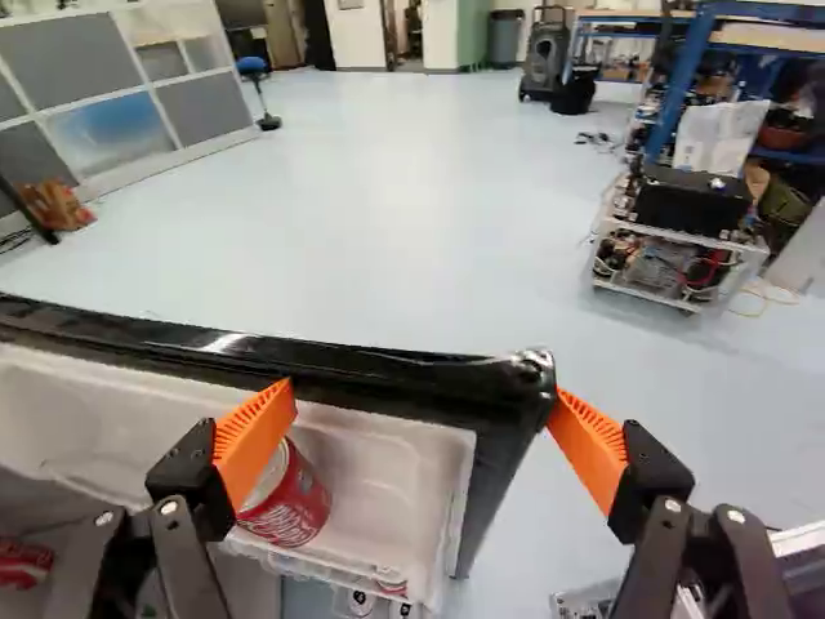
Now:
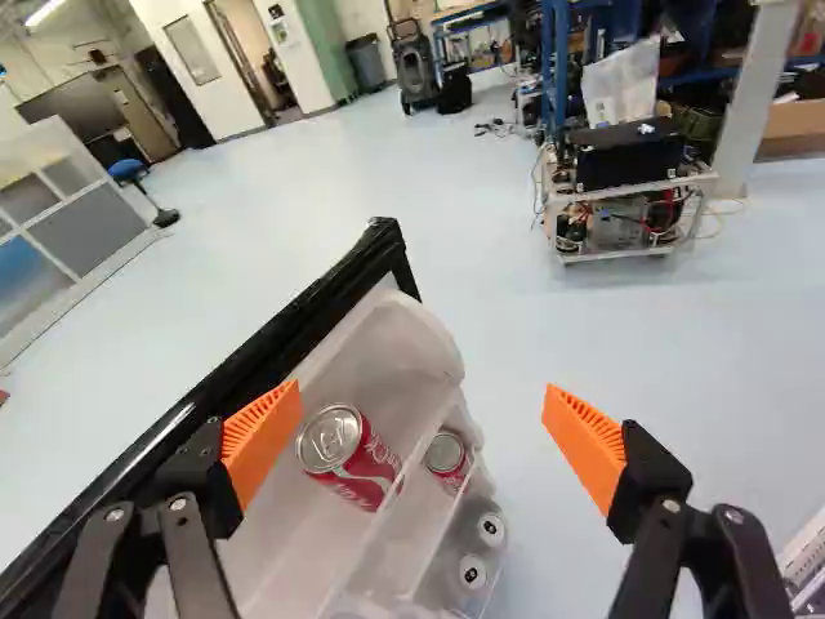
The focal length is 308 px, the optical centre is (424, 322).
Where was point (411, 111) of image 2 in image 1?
[525, 99]
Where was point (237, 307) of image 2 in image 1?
[299, 218]
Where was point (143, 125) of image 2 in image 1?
[279, 31]
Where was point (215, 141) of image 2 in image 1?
[336, 67]
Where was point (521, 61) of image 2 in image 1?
[652, 85]
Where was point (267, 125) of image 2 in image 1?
[387, 68]
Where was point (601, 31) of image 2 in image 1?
[742, 83]
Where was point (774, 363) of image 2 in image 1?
[738, 440]
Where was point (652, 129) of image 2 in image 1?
[722, 186]
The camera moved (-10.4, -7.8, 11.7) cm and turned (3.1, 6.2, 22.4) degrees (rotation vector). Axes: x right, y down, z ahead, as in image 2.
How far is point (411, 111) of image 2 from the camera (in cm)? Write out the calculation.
In image 1: (525, 99)
Lens distortion: small
With the camera's turn undone = (525, 99) rotated by (-3.1, -6.2, -22.4) degrees = (403, 112)
Parallax in x = 403 − 411 = -8 px, too small to triangulate
Estimated depth ≈ 418.0 cm
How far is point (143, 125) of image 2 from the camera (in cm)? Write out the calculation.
In image 1: (279, 31)
Lens distortion: too large to triangulate
Estimated depth ≈ 583.5 cm
